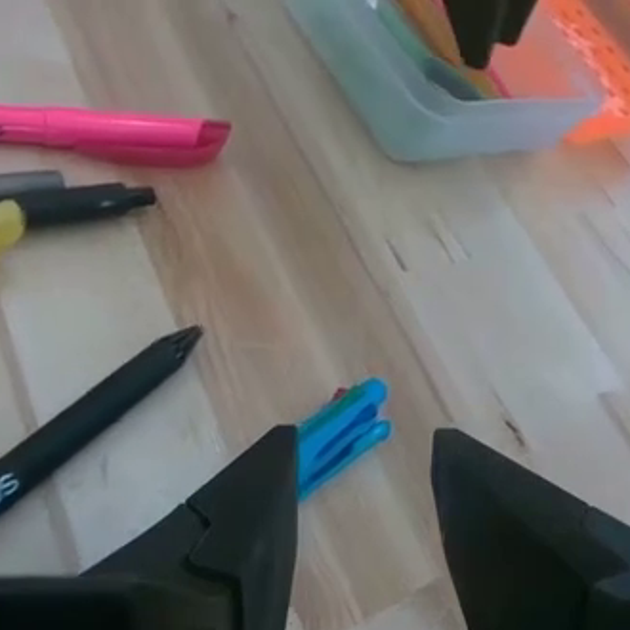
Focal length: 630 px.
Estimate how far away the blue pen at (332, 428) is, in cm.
18.6
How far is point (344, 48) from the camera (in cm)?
26.7
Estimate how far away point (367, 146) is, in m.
0.26
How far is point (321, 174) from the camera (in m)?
0.24
